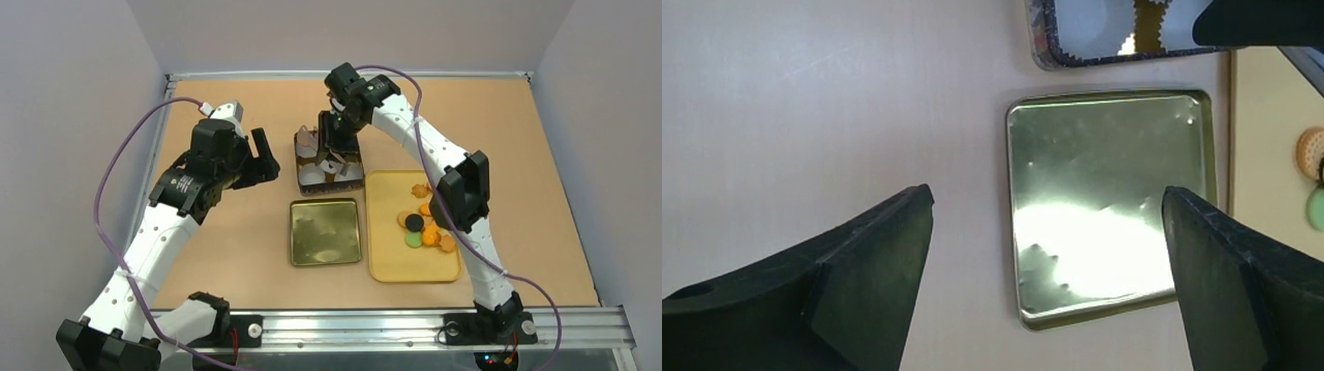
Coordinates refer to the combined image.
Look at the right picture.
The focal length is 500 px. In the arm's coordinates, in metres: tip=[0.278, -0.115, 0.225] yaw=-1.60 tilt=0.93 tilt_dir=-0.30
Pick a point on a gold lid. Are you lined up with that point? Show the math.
Gold lid: at (1101, 172)
Going straight down, the gripper lands at: (955, 162)
Gap right in the image ≈ 0.113 m
Gap up in the image ≈ -0.011 m
Image right, in the arm's axes = (cos(yaw), sin(yaw)) = (cos(-1.60), sin(-1.60)) = (-0.029, -1.000)
Image up, in the arm's axes = (-sin(yaw), cos(yaw)) = (1.000, -0.029)
Move = gap right × image right + gap up × image up = 0.113 × (-0.029, -1.000) + (-0.011) × (1.000, -0.029) = (-0.014, -0.113) m
Target = tip + move = (0.278, -0.115) + (-0.014, -0.113) = (0.264, -0.228) m
Distance to move = √((-0.014)² + (-0.113)²) = 0.114 m
Lined up (within 0.02 m)? 0.114 ≥ 0.02, so no
